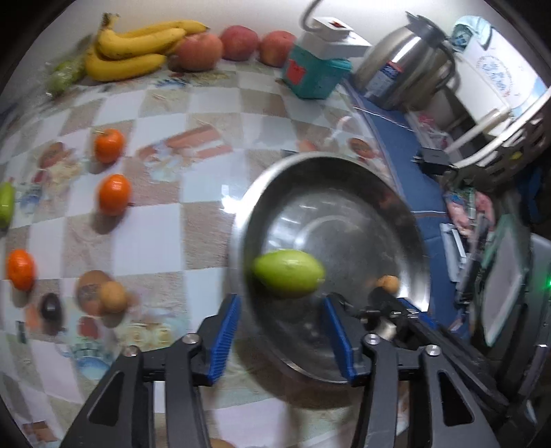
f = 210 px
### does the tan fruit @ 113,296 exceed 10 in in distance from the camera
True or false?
False.

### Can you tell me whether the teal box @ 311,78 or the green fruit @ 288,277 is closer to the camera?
The green fruit.

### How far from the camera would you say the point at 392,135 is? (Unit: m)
0.342 m.

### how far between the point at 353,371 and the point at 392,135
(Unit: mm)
432 mm.

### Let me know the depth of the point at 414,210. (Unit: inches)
11.4 in.

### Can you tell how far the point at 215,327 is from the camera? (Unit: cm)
8.6 cm.

